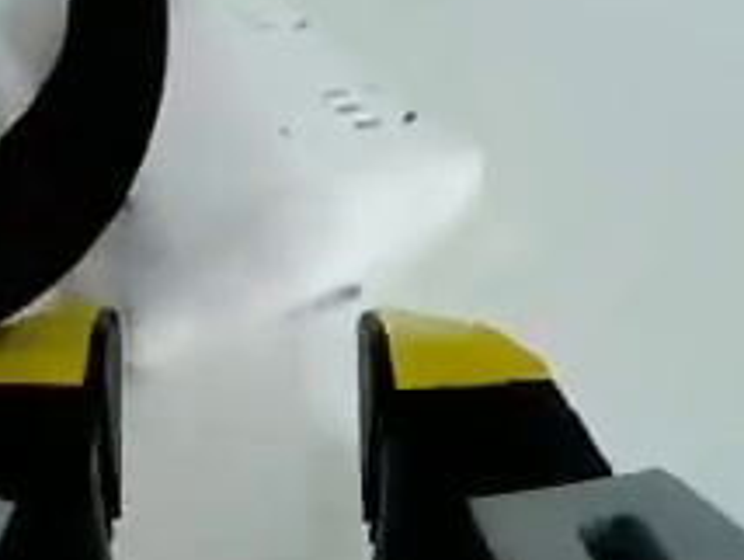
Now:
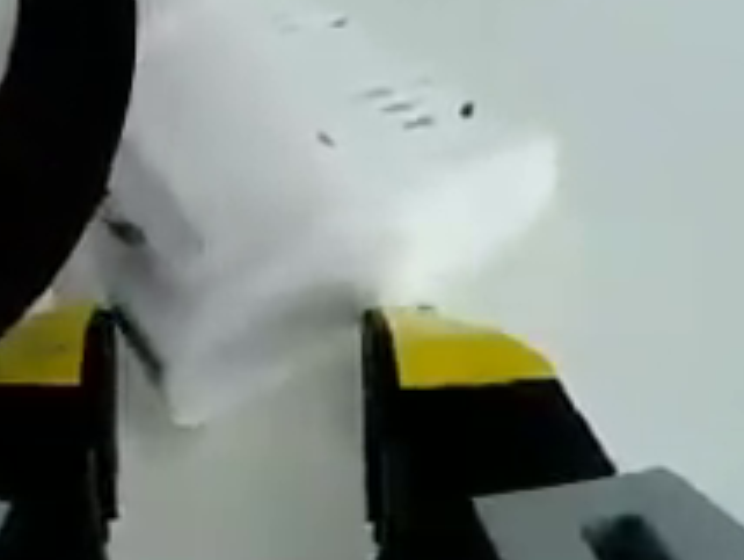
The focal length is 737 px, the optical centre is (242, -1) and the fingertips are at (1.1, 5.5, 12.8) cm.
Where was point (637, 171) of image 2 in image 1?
[561, 185]
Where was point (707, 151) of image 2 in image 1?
[625, 176]
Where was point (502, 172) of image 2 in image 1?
[435, 174]
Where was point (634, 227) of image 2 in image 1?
[552, 234]
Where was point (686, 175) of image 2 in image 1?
[604, 195]
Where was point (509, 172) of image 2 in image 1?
[441, 175]
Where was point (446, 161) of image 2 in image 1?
[388, 161]
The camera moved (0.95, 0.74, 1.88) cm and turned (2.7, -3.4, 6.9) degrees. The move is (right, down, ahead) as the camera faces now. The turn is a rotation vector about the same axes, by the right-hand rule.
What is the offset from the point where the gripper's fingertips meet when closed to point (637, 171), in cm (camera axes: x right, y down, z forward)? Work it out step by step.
Match in image 1: (561, 185)
Lens distortion: too large to triangulate
Estimated depth ≈ 15.5 cm
Right of the camera ≈ 9.5 cm
Down from the camera ≈ 4.1 cm
From the fingertips = (right, down, depth) − fingertips = (9.5, 4.1, 15.5) − (1.1, 5.5, 12.8) = (8.4, -1.4, 2.7) cm
Between the fingers? no
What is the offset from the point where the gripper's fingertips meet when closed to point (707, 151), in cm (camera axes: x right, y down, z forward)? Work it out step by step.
Match in image 1: (625, 176)
Lens distortion: too large to triangulate
Estimated depth ≈ 15.5 cm
Right of the camera ≈ 11.6 cm
Down from the camera ≈ 3.8 cm
From the fingertips = (right, down, depth) − fingertips = (11.6, 3.8, 15.5) − (1.1, 5.5, 12.8) = (10.5, -1.7, 2.7) cm
Between the fingers? no
